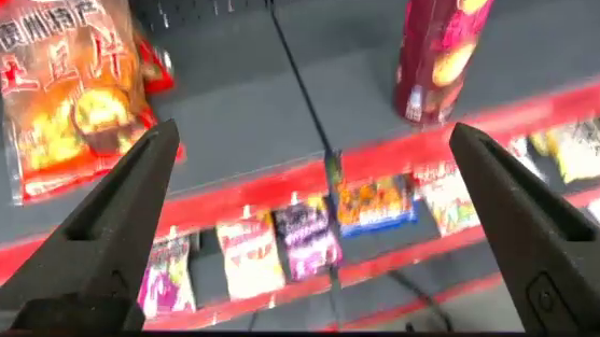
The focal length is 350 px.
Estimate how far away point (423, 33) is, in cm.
30.6
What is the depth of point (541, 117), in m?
0.391
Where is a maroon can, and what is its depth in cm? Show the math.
Pixel: (442, 37)
Opposite edges: (403, 28), (479, 40)
Size in pixels = sqrt((479 - 403)^2 + (40 - 28)^2) = 77 px
Physical size ≈ 6.4 cm
Distance from the camera = focal length * physical size / size in pixels = 350 * 6.4 / 77 = 29.1 cm
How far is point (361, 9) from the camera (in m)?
0.511
